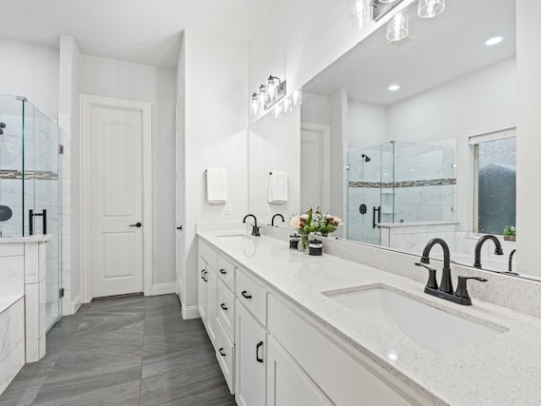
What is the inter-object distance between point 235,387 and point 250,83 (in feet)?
8.99

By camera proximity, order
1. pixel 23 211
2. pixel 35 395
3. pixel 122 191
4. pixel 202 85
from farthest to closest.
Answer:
pixel 122 191, pixel 202 85, pixel 23 211, pixel 35 395

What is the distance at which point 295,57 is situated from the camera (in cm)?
221

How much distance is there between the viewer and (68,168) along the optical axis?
305cm

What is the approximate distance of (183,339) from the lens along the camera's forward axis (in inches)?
98.0

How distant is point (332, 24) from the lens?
174 centimetres

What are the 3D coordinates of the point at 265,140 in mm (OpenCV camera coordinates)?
(-45, -596, 2776)

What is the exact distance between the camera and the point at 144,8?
261 centimetres

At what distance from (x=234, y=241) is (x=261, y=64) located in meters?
1.73

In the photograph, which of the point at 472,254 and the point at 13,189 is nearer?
the point at 472,254

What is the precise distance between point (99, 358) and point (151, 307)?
1038mm

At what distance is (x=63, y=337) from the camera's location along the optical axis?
2.55 m

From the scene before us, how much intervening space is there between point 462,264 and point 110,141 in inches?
147

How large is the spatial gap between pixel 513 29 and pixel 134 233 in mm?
3801

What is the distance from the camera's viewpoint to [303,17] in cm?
206

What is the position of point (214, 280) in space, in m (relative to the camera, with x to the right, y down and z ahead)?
(-0.41, 0.56, 2.14)

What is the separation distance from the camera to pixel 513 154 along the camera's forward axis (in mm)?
906

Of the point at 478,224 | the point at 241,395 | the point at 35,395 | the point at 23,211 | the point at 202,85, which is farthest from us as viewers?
the point at 202,85

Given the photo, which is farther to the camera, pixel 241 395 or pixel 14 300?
pixel 14 300

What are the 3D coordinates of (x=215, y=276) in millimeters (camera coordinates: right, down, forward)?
(-397, 528, 2106)

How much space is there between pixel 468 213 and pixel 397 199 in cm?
32

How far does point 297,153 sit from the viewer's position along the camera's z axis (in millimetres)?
2258
